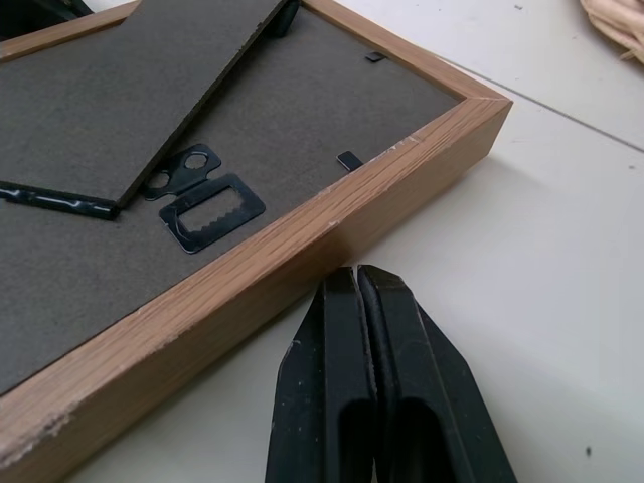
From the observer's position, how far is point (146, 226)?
91 mm

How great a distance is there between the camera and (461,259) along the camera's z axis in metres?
0.107

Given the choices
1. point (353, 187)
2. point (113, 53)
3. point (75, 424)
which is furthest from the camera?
point (113, 53)

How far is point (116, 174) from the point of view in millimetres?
97

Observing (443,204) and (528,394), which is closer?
(528,394)

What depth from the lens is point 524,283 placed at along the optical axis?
0.102 meters

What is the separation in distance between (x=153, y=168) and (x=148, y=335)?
50 millimetres

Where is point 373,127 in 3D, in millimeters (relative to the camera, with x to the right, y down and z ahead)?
(16, -33, 113)

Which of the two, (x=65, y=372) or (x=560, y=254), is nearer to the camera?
(x=65, y=372)

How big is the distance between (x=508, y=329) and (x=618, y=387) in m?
0.025

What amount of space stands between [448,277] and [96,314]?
82 mm

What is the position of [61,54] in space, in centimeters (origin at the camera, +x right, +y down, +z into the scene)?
(-8.6, -6.3, 13.2)

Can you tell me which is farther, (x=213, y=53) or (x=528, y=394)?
(x=213, y=53)

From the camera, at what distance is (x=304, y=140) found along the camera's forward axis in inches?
4.35

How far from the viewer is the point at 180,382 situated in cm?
8.1

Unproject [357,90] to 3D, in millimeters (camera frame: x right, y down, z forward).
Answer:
(13, -48, 124)

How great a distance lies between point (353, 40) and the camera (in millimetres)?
141

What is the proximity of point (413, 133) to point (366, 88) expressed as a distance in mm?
30

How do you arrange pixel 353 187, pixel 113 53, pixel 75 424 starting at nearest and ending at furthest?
pixel 75 424, pixel 353 187, pixel 113 53

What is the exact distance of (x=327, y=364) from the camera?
6.2cm

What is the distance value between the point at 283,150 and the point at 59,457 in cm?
8.2

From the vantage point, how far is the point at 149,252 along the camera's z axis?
8.6 centimetres

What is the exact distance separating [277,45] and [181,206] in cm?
7.5
